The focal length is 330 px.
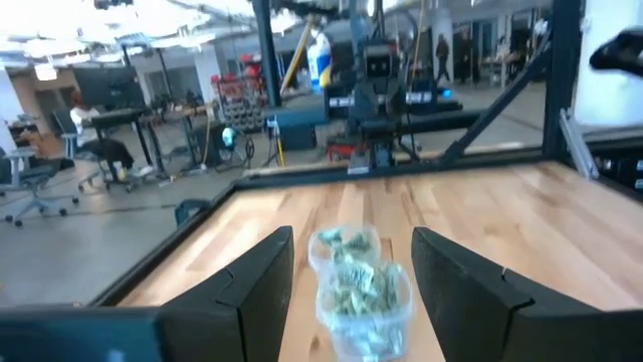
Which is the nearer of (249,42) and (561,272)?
(561,272)

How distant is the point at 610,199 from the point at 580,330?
45.7cm

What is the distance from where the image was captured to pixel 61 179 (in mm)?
3611

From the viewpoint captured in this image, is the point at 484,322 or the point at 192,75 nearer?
the point at 484,322

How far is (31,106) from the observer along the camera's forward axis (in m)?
3.346

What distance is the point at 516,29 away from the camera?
312.8cm

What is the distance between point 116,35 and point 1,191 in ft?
6.144

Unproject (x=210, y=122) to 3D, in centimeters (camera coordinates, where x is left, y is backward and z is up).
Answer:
(117.7, -335.8, 63.9)

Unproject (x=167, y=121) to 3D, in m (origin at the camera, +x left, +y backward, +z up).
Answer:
(1.738, -3.585, 0.696)

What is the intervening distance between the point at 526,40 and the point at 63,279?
4.232m

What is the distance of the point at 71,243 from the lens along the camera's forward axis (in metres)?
2.343

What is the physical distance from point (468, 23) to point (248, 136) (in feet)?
8.035

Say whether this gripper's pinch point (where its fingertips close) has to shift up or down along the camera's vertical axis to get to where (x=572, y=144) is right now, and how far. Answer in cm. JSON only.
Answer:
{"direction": "up", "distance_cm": 9.1}

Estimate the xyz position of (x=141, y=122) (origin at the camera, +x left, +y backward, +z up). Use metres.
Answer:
(1.960, -3.459, 0.662)

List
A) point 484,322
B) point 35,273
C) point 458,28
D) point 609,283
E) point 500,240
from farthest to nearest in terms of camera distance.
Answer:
point 458,28 → point 35,273 → point 500,240 → point 609,283 → point 484,322

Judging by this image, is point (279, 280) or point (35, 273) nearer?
point (279, 280)

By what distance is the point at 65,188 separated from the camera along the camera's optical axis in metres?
3.526

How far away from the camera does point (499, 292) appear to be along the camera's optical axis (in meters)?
0.063

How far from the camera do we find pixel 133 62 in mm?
3405

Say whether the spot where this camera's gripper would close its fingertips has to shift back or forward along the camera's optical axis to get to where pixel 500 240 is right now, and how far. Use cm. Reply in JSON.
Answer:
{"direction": "forward", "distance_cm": 23.6}

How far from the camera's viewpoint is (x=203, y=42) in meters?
3.407

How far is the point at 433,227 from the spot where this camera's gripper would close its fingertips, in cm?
30.6

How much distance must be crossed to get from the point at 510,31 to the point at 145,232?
3.709 meters

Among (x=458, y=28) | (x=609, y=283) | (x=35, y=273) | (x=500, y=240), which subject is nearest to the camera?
(x=609, y=283)

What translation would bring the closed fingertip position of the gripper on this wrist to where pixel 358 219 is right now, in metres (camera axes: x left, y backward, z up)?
(-0.035, -0.323, -0.028)

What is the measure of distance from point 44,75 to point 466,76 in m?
4.379

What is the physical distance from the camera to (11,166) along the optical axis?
303.6cm
